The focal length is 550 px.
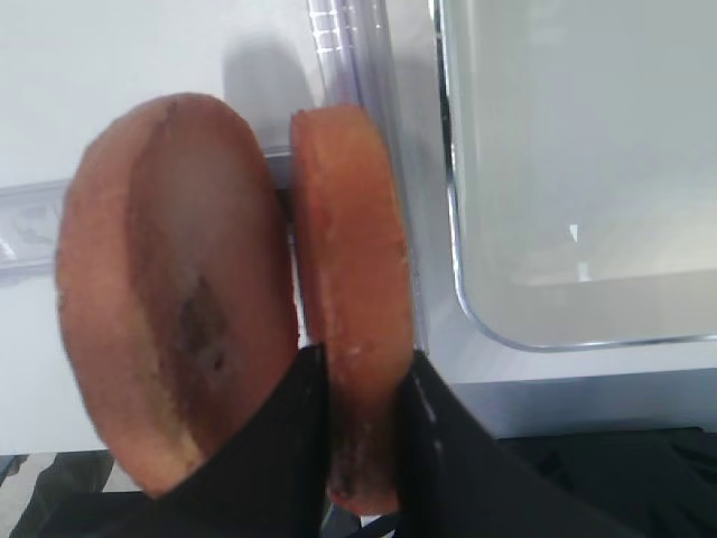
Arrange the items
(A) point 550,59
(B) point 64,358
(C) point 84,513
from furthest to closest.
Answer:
(C) point 84,513 > (B) point 64,358 > (A) point 550,59

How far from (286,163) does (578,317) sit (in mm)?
109

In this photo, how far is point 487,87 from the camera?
159 millimetres

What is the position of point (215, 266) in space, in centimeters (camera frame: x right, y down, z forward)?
(-3.2, 0.5, 12.2)

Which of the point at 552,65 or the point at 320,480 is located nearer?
the point at 320,480

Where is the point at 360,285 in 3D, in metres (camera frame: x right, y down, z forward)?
(0.000, 0.007, 0.095)

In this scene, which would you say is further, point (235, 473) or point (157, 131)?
point (157, 131)

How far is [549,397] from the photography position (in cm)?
48.7

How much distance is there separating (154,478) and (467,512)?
0.070 m

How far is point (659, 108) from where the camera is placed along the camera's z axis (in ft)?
0.528

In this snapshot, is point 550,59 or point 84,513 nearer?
point 550,59

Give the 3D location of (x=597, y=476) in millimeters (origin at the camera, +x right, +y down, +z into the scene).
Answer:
(177, 173, 412)

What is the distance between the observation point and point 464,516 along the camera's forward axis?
0.061 metres

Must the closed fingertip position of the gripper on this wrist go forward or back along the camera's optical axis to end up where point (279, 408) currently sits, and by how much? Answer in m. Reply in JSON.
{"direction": "back", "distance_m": 0.031}

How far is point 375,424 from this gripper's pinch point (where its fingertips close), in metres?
0.022

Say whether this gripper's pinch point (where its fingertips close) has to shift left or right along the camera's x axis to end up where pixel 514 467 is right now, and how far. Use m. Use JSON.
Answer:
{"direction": "right", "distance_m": 0.019}

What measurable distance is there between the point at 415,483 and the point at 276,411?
2.5 centimetres

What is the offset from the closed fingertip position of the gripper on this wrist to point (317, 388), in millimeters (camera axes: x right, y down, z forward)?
(-9, -2, -24)

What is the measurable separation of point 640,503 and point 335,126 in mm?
382

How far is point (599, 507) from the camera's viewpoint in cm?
37.4

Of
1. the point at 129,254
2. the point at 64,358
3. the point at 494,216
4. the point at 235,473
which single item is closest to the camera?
the point at 235,473

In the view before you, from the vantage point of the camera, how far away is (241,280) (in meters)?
0.135

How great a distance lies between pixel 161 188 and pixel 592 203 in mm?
133

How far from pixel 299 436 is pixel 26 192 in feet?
0.520

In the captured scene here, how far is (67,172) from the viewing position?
0.609 ft

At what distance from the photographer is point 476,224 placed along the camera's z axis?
0.182 meters

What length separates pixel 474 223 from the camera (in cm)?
18.2
